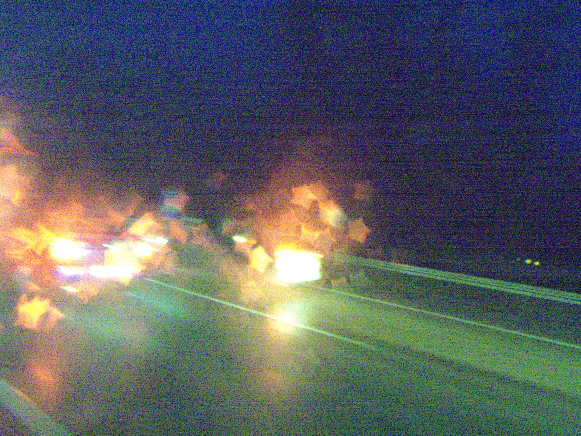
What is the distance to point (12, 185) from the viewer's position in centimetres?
2190

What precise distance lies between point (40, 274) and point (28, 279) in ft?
1.09

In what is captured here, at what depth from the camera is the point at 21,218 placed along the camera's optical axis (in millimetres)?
5475

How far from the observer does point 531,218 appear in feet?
60.6

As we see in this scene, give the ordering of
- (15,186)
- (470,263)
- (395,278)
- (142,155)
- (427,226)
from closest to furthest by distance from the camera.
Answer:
(395,278)
(470,263)
(427,226)
(15,186)
(142,155)

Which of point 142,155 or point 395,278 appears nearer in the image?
point 395,278

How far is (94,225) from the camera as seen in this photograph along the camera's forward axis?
4.77 m

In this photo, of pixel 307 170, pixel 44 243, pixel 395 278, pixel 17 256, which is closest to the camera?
pixel 44 243

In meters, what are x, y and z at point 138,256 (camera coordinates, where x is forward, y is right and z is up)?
(4.62, -1.93, -0.48)

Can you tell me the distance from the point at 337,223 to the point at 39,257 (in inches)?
669

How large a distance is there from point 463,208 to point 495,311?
894cm

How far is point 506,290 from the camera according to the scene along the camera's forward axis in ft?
35.2

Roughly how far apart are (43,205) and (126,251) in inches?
74.1

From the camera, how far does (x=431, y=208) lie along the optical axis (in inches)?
789

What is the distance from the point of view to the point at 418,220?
2605 cm

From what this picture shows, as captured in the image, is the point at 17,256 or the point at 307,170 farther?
the point at 307,170

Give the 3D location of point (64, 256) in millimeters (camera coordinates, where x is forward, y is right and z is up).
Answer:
(4465, -2764, -456)

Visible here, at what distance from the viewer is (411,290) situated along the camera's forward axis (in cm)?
1194

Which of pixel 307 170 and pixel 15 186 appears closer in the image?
pixel 15 186

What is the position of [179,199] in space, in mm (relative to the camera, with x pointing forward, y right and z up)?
(20889, -6344, 1026)

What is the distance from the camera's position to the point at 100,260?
14.2ft

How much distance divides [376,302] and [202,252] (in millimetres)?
4491

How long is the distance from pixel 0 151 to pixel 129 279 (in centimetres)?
2303
